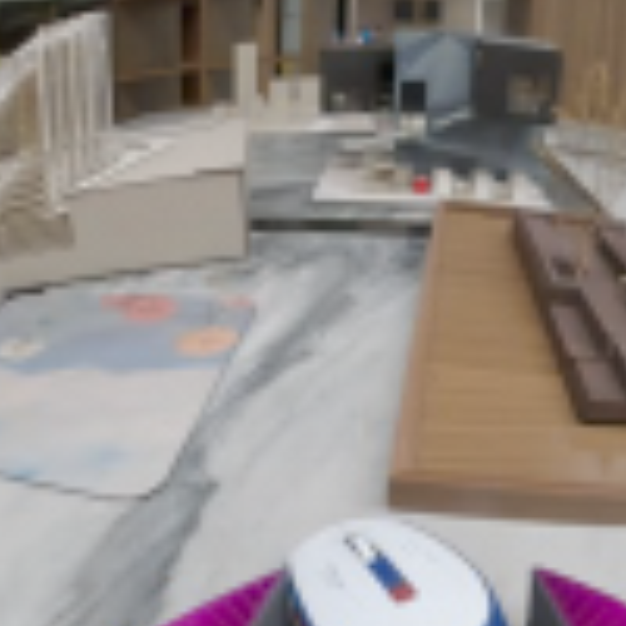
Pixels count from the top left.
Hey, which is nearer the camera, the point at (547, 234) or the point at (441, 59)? the point at (547, 234)
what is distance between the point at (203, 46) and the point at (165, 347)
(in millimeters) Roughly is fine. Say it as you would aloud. two thousand six hundred fifteen millimetres
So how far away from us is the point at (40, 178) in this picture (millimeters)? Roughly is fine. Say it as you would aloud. four hundred forty-seven millimetres
